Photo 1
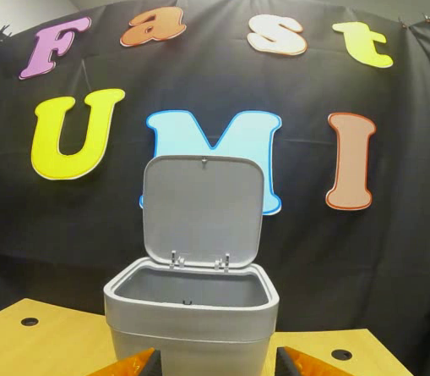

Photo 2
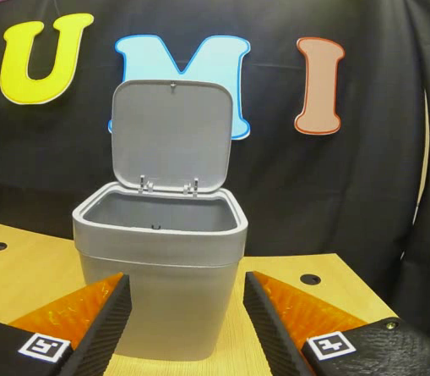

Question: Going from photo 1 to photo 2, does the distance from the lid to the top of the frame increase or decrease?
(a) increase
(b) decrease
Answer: b

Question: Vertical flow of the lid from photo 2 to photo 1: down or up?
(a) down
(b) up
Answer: a

